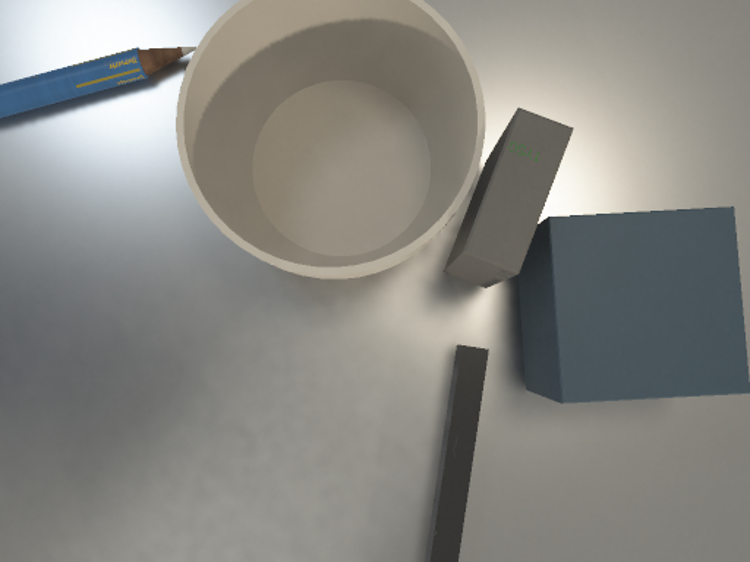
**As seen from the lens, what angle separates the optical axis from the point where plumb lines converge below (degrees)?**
4

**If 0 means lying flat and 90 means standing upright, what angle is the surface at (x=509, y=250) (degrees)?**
0

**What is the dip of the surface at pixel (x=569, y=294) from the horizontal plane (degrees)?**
0

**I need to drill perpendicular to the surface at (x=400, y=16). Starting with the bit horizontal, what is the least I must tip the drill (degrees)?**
2

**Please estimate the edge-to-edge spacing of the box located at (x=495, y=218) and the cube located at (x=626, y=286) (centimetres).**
0.4

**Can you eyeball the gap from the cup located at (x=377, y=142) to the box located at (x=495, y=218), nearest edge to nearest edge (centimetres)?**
0.4

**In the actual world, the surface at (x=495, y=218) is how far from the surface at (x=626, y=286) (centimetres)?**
4.7

